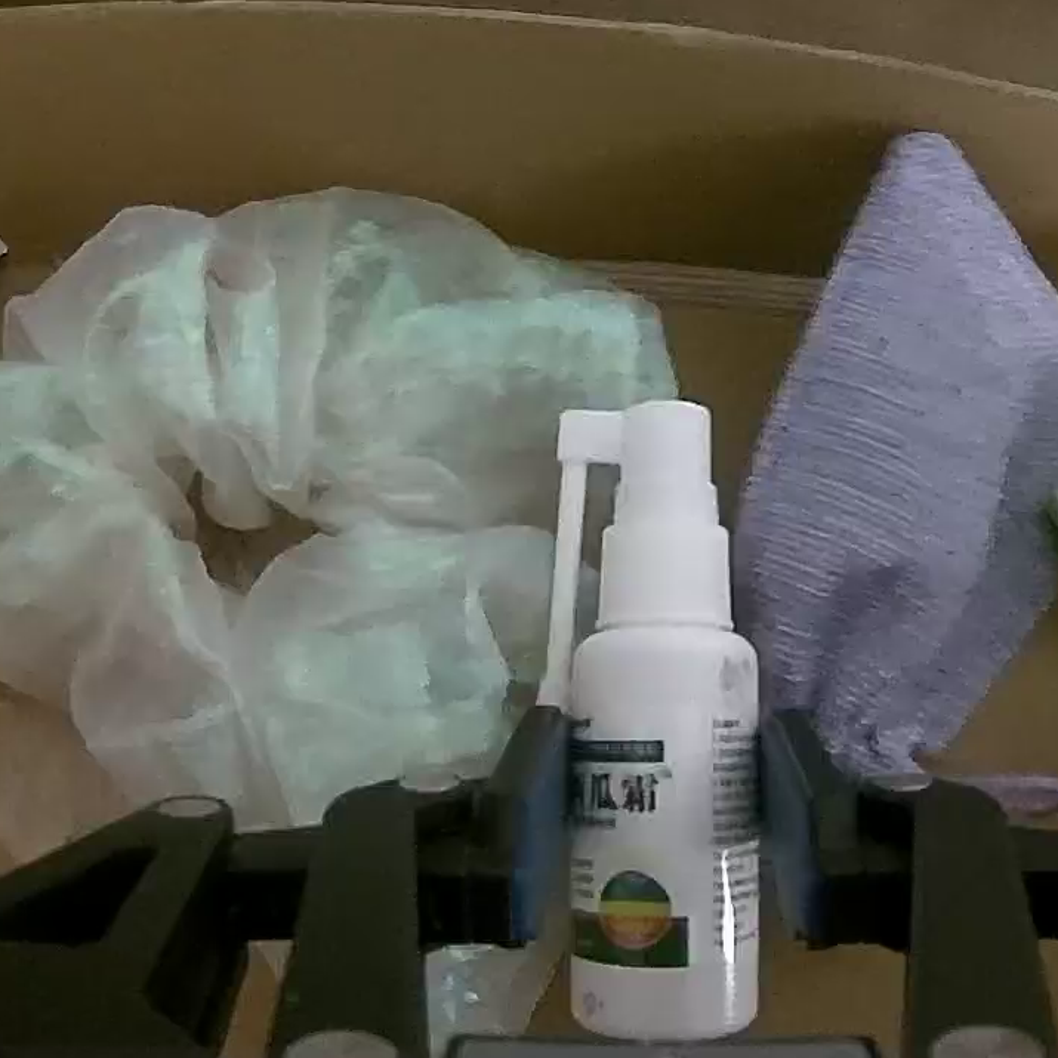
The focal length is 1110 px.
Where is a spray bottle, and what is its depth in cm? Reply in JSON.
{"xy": [657, 690], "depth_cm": 14.5}
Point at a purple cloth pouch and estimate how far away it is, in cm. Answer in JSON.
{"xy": [944, 389], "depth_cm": 18.6}
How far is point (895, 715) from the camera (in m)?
0.178
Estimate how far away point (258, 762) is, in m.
0.143
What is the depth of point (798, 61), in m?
0.187
